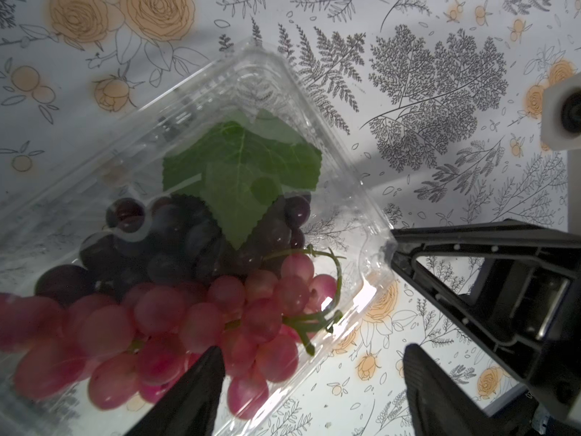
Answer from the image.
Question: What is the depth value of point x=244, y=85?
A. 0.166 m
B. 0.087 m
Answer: A

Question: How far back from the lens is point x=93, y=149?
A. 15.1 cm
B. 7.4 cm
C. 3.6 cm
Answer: A

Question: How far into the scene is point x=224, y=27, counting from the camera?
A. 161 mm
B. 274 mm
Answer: A

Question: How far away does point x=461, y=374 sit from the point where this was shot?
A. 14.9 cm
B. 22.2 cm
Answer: B

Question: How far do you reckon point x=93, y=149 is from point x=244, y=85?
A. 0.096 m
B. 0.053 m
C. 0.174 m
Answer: A

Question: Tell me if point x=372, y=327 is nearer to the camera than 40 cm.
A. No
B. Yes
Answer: B

